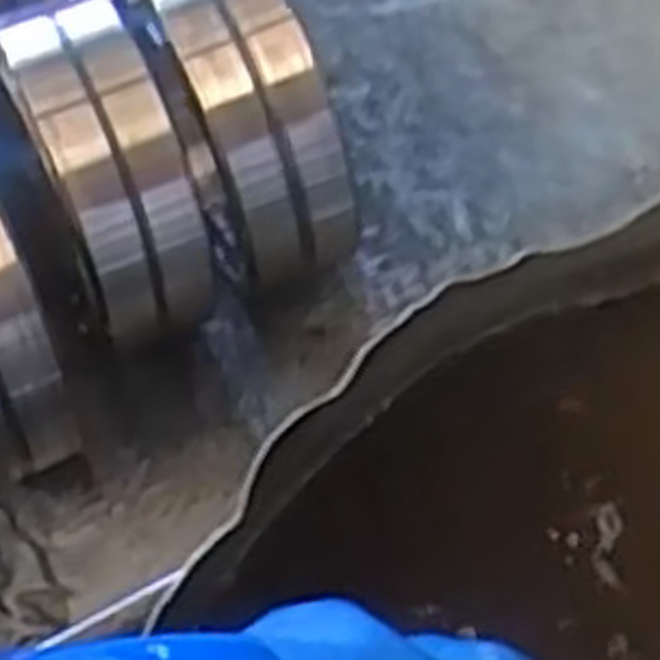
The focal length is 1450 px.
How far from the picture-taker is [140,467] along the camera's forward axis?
0.711 m

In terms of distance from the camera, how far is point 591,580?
484 millimetres

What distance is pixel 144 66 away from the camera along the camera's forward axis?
2.208ft

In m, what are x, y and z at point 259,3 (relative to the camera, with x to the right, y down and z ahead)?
(-0.033, -0.154, 0.676)

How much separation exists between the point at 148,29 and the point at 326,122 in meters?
0.096

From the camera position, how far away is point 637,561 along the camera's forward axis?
1.609 feet

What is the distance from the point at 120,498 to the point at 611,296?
27.7 centimetres

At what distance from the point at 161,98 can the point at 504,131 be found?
8.92 inches

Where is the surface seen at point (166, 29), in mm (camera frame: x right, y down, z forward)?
(-77, -142, 677)

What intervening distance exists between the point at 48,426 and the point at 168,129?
0.493 ft

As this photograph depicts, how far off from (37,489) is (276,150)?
0.201 metres

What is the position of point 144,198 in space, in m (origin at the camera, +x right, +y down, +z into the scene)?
(-0.086, -0.061, 0.666)

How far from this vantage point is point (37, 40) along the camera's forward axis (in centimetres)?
66.1

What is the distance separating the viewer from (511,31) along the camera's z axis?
2.780ft

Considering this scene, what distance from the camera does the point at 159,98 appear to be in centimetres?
67.4

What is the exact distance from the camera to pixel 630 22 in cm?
84.9

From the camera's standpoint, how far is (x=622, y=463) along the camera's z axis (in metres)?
0.506
